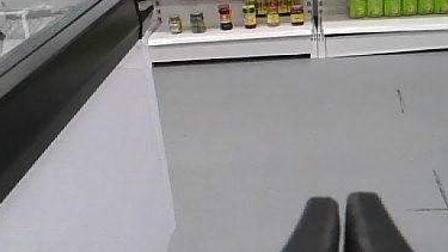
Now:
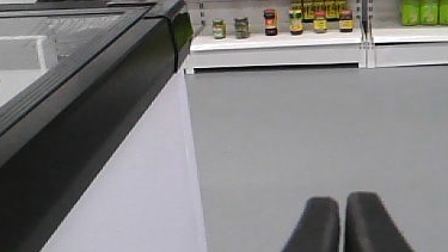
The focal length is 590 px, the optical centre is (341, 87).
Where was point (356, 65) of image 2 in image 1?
[308, 55]
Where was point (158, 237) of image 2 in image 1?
[130, 171]
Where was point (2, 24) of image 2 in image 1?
out of view
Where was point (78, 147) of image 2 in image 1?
[70, 80]
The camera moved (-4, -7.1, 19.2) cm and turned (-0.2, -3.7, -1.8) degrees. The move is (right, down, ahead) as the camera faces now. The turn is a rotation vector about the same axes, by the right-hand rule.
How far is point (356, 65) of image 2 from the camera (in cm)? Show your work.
In image 1: (308, 55)
Lens distortion: small
Corrected for the turn = (308, 55) rotated by (0.2, 3.7, 1.8) degrees = (347, 53)
Disparity in y = 53 - 65 = -12 px
Pixels from centre = 53 - 87 = -34 px
Depth = (focal length * move down - pixels from centre * move ahead) / disparity = (590 * (-7.1) - (-34) * 19.2) / (-12) = (-4189 - (-652.8)) / (-12) = -3536.2 / (-12) = 294.7 cm
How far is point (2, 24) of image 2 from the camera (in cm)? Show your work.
In image 1: out of view, so can't triangulate
Depth by eye ~ 80.0 cm
